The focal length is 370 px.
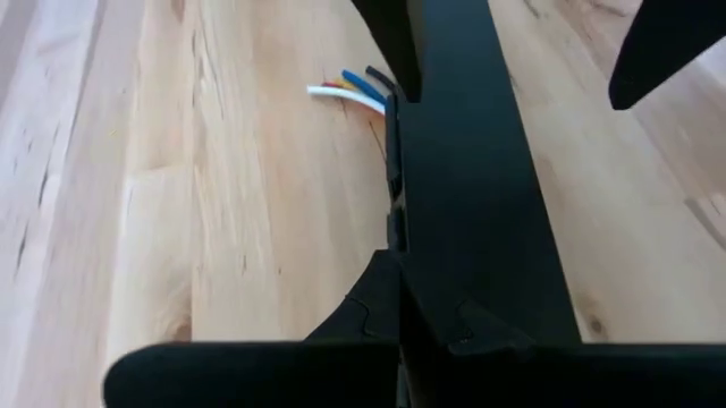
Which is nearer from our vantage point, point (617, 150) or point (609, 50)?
point (617, 150)

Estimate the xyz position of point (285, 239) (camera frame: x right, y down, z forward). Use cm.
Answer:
(-4.2, 1.7, 19.4)

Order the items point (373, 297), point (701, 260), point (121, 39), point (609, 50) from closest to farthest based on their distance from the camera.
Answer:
point (373, 297) → point (701, 260) → point (609, 50) → point (121, 39)

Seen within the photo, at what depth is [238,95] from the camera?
243 mm

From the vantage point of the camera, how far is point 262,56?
25.8cm

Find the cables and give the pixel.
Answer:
(353, 93)

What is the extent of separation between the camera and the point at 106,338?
18.1 cm

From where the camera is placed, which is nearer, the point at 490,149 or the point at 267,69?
the point at 490,149

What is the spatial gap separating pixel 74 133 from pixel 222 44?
0.388 ft

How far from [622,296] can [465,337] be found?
0.467ft

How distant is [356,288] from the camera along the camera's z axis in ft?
0.263

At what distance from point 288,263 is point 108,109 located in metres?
0.183

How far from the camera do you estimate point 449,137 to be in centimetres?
12.2

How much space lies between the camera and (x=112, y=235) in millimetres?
208

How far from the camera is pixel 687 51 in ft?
0.306

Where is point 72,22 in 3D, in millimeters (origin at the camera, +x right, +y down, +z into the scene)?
(-246, -156, 304)

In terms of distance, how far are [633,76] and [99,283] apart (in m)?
0.251

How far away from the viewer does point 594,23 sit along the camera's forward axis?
0.235 m
